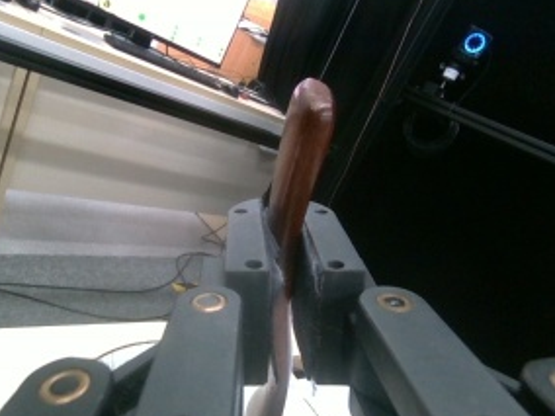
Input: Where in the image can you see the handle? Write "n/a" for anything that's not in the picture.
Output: (298, 184)
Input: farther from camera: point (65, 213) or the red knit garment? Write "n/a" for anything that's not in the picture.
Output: n/a
